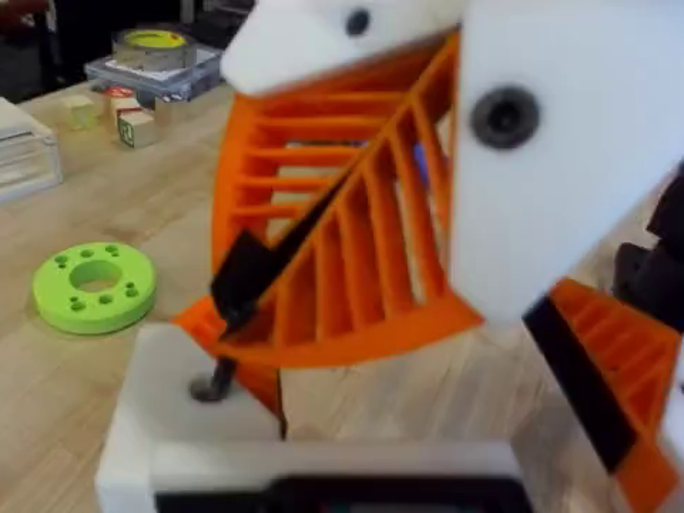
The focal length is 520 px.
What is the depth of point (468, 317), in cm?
10.9
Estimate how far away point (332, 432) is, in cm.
32.8
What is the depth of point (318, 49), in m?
0.13
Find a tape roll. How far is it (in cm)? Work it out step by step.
Pixel: (150, 49)
Endpoints: (114, 49), (194, 49)
Apparent size = 194 − 114 = 80 px
Actual size ≈ 10.7 cm
Depth = focal length × actual size / apparent size = 520 × 10.7 / 80 = 69.5 cm
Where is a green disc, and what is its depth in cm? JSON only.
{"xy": [93, 282], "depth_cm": 40.7}
